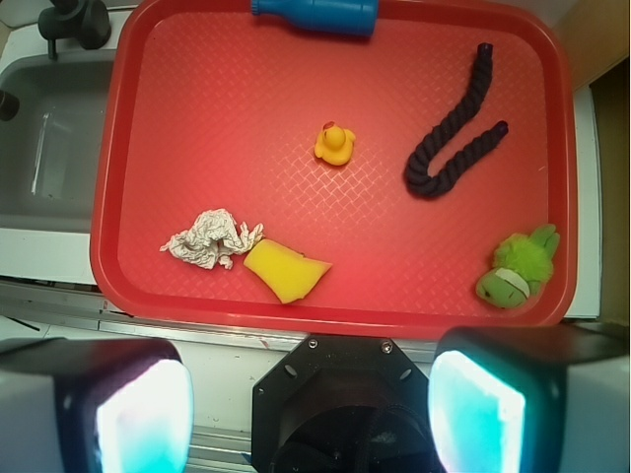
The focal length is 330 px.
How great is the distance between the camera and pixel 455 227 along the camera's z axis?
0.274 meters

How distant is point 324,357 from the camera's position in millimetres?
255

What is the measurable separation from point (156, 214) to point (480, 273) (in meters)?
0.284

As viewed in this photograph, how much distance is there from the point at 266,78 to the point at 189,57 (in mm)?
76

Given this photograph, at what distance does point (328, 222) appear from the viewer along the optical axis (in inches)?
10.89

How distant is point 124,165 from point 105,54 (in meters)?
0.120

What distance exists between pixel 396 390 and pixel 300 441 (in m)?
0.097

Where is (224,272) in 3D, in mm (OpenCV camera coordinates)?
(-64, 26, 275)

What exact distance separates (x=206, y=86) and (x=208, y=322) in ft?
0.684

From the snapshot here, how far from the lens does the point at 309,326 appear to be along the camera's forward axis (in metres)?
0.260

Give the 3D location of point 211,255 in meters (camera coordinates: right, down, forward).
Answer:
(-0.070, 0.011, 0.258)

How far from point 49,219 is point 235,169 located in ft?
0.592

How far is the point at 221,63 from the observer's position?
0.290 m

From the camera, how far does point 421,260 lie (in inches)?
10.72

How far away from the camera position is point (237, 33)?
0.292m

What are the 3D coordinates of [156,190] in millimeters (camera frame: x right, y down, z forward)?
(-126, -45, 283)

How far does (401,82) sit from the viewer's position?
284 millimetres

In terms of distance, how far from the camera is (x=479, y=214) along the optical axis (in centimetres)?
27.4
